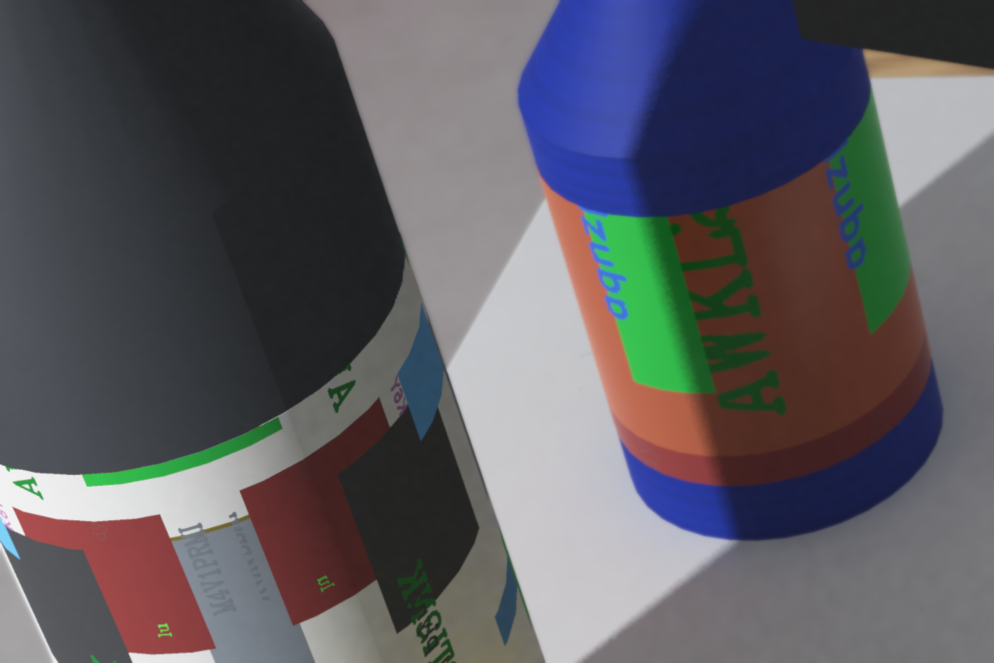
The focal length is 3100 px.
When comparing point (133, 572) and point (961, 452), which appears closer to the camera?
point (133, 572)

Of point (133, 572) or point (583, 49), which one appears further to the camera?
point (583, 49)

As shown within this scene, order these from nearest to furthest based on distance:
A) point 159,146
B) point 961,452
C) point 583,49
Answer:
1. point 159,146
2. point 583,49
3. point 961,452

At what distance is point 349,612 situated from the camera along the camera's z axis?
0.472 m

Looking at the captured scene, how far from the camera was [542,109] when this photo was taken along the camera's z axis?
598mm

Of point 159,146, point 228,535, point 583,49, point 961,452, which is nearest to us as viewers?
point 159,146

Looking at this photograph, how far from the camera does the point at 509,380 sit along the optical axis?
702 mm

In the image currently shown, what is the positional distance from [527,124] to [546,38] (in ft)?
0.057

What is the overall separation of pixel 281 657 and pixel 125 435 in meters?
0.048

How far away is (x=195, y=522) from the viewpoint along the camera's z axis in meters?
0.455

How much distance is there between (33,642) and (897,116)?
3.725 ft

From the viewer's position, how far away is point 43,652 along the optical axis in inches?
70.39

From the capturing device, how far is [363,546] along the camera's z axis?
469 mm

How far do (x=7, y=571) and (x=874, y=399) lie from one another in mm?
1298

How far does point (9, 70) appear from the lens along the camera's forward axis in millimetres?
423

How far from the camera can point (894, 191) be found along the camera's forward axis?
24.44 inches

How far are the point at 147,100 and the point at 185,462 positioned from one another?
0.056m

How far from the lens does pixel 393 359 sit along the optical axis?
0.466 meters

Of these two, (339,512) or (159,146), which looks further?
(339,512)

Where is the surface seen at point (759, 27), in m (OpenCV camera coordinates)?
(0.049, -0.057, 0.583)

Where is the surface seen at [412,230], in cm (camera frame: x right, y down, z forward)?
(-5.6, -6.7, 204.6)

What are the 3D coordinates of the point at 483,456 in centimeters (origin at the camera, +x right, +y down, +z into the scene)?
(-0.3, 2.8, 68.2)

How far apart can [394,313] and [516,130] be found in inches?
65.09
